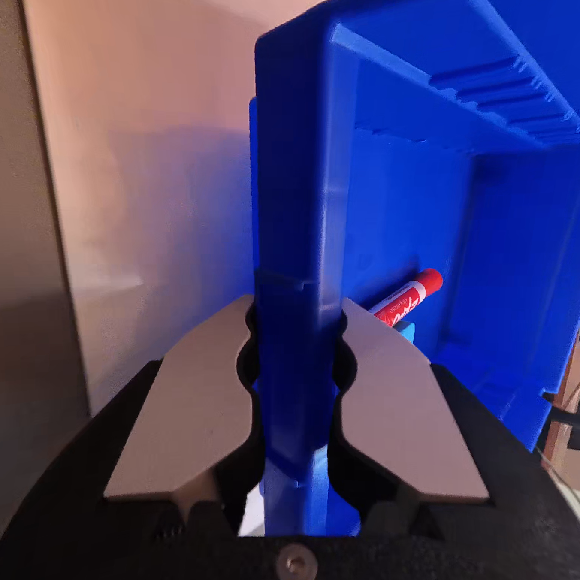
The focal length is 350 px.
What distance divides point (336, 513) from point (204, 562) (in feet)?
0.448

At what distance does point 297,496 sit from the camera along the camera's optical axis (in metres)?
0.121

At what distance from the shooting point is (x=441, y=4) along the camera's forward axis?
8.2 cm

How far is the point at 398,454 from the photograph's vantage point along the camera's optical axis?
6.6 cm

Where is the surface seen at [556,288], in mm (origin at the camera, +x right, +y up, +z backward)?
(222, -1, -286)

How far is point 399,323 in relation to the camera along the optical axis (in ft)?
0.782

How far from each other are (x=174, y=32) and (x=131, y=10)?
0.015 metres

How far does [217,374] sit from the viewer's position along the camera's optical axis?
8.8 cm

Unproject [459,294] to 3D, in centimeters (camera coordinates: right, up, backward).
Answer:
(16.7, -0.8, -34.1)

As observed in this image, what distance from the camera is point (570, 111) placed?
0.589 ft

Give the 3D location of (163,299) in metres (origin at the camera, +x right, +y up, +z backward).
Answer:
(-0.051, -0.005, -0.140)

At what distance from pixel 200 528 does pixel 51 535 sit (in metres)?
0.024

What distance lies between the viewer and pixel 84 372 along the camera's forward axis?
0.400 ft

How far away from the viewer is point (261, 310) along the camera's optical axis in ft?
0.392

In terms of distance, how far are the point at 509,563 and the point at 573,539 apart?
0.50 inches

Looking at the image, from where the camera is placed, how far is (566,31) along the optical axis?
0.326 ft
